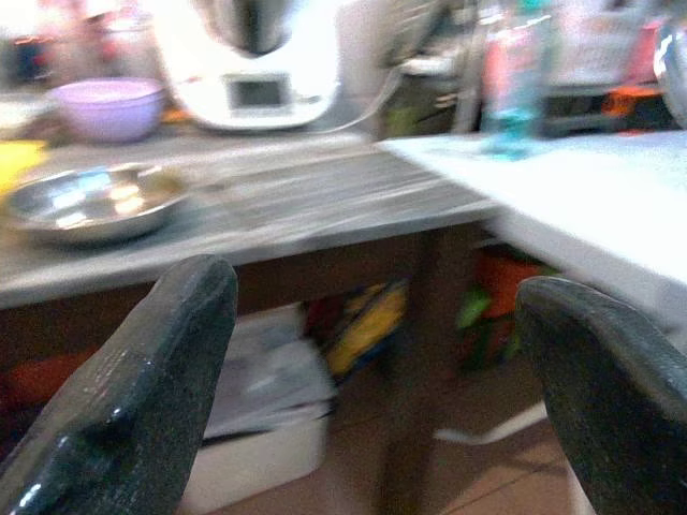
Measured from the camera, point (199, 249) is 38.1 cm away.
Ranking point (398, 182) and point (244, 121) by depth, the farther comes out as point (244, 121).
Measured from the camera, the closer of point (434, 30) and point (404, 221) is point (404, 221).
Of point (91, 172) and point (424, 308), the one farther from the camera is point (424, 308).
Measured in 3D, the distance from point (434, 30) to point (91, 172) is 74.7 cm.
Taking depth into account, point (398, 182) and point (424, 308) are 16.3 cm apart.
